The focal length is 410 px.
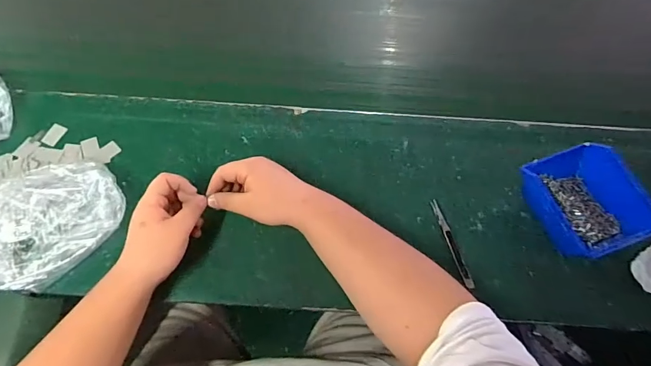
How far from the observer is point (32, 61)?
1.168 metres

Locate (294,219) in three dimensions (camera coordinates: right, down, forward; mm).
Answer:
(-38, 42, 475)

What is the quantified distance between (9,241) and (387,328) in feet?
1.530

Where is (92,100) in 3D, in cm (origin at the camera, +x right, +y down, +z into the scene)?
(-35.4, -12.5, 58.0)

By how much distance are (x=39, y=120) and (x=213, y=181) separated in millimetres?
302

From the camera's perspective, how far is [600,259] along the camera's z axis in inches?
22.87

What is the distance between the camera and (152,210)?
445 millimetres

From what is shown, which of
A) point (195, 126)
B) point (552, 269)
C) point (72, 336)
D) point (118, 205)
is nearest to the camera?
point (72, 336)

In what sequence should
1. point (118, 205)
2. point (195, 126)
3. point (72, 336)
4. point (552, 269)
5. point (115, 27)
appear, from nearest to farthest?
point (72, 336)
point (118, 205)
point (195, 126)
point (552, 269)
point (115, 27)

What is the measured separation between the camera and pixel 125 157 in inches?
21.59

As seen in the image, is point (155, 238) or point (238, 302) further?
point (238, 302)

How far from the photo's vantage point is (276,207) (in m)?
0.473

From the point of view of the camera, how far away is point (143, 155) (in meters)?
0.553

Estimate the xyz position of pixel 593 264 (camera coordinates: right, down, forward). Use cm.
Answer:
(36.7, 11.1, 59.9)

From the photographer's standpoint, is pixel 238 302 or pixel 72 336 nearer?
pixel 72 336

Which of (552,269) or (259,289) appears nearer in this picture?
(259,289)

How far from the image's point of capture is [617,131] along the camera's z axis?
2.193ft

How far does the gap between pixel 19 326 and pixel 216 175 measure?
11.26 inches

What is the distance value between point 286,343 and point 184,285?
30.1 centimetres

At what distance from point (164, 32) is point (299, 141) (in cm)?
100.7

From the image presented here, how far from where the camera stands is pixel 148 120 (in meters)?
0.578

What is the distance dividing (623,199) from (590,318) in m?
0.234

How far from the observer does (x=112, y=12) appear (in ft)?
4.037
